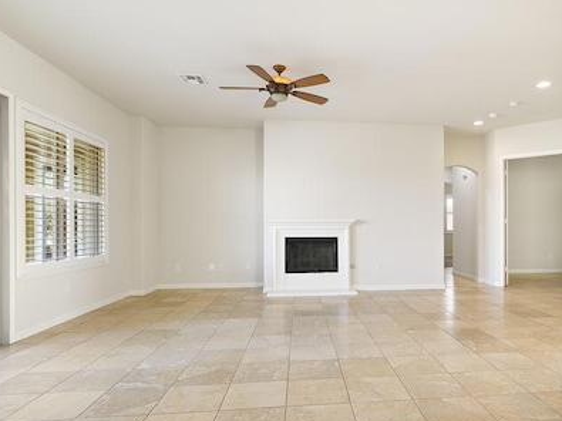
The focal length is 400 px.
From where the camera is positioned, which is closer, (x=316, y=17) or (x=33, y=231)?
(x=316, y=17)

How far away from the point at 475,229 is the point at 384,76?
473 centimetres

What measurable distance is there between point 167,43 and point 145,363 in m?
3.13

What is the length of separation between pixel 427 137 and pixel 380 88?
234 cm

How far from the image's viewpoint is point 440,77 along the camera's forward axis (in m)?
4.86

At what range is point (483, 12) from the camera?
3337 millimetres

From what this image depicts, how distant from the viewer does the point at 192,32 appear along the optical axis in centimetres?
413

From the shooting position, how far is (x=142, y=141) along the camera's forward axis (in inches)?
298

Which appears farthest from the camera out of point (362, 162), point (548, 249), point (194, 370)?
point (548, 249)

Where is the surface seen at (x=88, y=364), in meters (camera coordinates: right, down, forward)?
(-1.62, 1.35, 3.72)

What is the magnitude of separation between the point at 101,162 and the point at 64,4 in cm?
307

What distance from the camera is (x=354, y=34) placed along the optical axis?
3924mm

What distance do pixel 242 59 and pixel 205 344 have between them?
10.2ft

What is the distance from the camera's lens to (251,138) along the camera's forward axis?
8.03 metres

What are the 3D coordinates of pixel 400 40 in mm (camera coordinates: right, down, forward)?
(1220, -1708, 3959)

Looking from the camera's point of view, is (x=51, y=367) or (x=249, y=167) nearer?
(x=51, y=367)

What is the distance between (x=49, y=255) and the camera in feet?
17.3

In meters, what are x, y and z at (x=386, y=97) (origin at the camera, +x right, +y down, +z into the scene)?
(1.56, -1.65, 5.75)

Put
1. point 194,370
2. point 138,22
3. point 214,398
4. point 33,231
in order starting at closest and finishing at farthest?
1. point 214,398
2. point 194,370
3. point 138,22
4. point 33,231

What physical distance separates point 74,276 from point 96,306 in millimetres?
700

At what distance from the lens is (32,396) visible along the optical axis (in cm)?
310

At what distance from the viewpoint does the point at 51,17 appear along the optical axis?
410cm

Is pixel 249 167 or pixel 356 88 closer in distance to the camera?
pixel 356 88
